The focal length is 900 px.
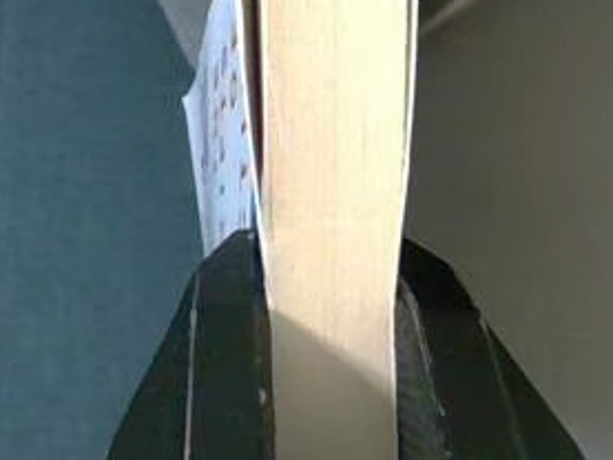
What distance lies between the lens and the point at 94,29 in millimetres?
339

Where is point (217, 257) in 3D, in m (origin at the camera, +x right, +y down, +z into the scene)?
(-0.009, 0.003, 0.095)

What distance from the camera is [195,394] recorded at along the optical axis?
76 millimetres

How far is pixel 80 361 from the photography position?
1.095 feet

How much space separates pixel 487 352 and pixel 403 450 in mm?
11

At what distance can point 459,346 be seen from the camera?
82 millimetres

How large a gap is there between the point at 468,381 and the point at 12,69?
0.931 feet

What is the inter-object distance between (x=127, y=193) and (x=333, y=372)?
27.0 cm

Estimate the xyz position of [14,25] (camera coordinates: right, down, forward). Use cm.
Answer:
(-10.8, -7.5, 32.6)

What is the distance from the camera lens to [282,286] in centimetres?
8.4

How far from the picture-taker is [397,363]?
8.6 centimetres

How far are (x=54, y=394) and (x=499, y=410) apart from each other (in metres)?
0.28

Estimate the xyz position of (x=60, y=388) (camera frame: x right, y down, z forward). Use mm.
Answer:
(-88, 57, 330)

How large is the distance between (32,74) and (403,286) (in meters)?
0.27

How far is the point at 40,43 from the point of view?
33.0 centimetres

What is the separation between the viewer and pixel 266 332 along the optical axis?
84mm

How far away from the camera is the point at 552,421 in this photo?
0.08 meters
